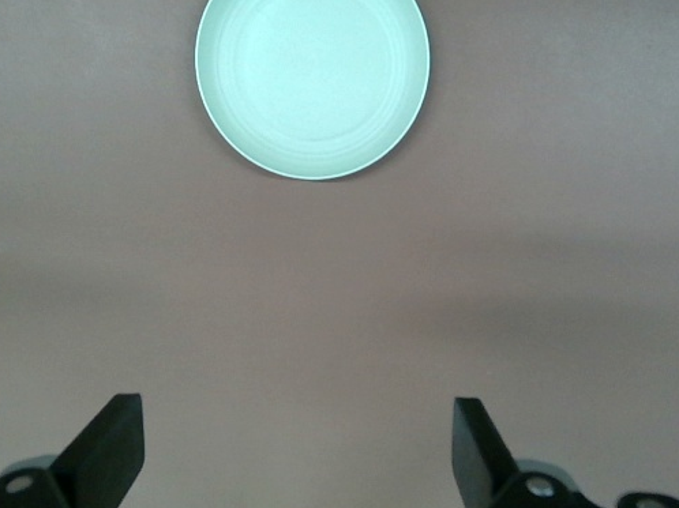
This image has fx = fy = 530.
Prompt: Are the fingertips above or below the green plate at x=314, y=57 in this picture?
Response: Below

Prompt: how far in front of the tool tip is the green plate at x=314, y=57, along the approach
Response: Around 0.389 m

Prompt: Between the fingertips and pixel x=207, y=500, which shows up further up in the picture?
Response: The fingertips

